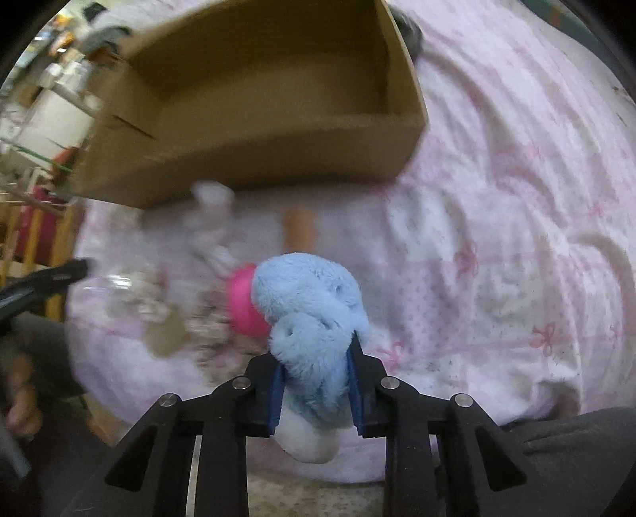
light blue plush toy position in the image	(310, 302)
the point at (143, 313) distance from lens	19 cm
